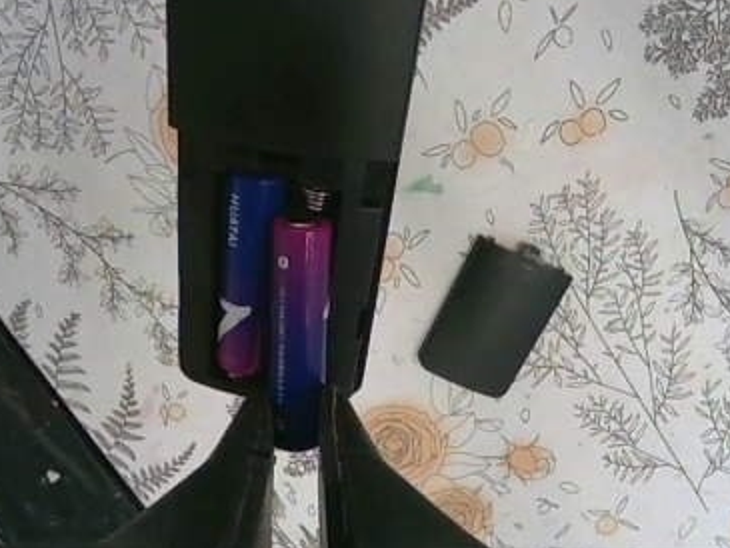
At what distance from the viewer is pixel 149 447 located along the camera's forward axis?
0.32 meters

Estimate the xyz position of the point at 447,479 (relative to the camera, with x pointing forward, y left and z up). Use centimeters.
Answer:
(32.7, -3.4, -8.6)

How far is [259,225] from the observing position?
132 millimetres

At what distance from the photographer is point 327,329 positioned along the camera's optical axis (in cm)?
13.9

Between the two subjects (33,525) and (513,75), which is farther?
(33,525)

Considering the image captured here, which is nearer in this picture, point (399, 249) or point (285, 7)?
point (285, 7)

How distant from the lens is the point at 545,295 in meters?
0.30

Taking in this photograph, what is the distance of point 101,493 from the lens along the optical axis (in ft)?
1.08

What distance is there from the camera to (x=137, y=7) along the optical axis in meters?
0.27

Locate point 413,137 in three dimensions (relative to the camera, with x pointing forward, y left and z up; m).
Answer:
(0.284, -0.017, 0.048)

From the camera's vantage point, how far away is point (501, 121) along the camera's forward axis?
0.28 metres

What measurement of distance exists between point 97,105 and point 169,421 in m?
0.13

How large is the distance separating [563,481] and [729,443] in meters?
0.07

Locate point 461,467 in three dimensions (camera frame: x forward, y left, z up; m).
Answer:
(0.326, -0.039, -0.080)

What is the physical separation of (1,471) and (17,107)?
0.16 meters

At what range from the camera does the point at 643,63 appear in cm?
27.8

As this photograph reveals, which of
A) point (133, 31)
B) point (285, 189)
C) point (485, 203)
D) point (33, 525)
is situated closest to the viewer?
point (285, 189)

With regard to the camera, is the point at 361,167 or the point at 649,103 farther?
the point at 649,103

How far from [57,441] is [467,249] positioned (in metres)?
0.19

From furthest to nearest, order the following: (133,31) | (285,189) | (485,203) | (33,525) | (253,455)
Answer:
(33,525) → (485,203) → (133,31) → (285,189) → (253,455)

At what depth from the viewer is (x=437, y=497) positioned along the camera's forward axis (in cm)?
33.0

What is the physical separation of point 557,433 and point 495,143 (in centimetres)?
12.1

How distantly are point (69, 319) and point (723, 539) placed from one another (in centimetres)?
28.8
